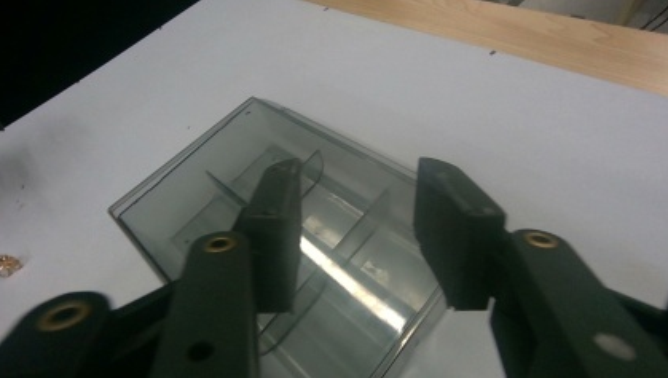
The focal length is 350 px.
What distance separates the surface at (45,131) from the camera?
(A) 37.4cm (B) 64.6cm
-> A
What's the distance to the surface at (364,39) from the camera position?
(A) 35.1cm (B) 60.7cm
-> A
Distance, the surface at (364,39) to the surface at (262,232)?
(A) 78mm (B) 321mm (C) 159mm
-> B
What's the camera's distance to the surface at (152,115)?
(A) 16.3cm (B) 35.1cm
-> B
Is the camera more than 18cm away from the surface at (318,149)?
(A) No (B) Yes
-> B
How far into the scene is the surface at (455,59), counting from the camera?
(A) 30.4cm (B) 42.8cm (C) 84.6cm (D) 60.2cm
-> A
